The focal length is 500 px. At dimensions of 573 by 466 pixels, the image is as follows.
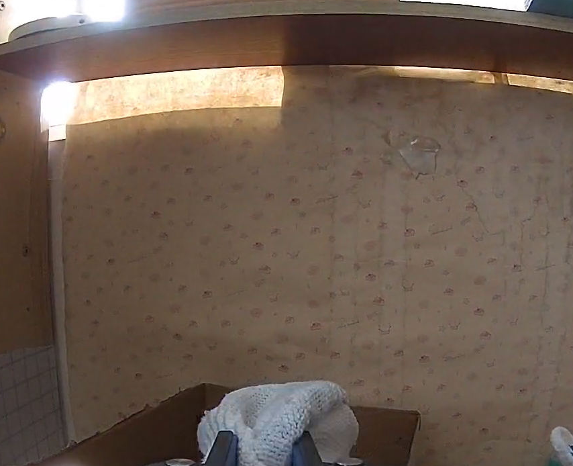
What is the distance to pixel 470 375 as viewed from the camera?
44.3 centimetres

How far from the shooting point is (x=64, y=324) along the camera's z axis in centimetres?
51.0

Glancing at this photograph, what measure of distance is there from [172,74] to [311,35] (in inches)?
6.83

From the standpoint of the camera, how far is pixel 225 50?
422 mm

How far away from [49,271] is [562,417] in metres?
0.571

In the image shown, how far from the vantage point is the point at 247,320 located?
476 millimetres

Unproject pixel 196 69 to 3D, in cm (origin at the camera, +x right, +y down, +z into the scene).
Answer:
(-8.6, -16.5, 47.6)

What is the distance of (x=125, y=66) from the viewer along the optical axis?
0.457m

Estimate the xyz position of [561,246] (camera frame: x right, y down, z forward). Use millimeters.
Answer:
(261, 3, 426)

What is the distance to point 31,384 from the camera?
46.3 cm

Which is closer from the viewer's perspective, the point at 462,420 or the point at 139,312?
the point at 462,420

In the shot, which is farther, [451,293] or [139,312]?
[139,312]

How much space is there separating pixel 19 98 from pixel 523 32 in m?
0.465

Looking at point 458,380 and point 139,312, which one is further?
point 139,312

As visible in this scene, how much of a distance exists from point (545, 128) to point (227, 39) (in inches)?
11.76

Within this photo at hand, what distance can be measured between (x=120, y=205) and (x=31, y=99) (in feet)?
0.516

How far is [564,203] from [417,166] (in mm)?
149

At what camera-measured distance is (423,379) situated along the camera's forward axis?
450 millimetres

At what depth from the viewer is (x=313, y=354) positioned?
18.35 inches

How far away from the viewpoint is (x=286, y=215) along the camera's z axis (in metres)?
0.475

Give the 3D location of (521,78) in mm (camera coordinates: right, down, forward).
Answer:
(224, -156, 428)
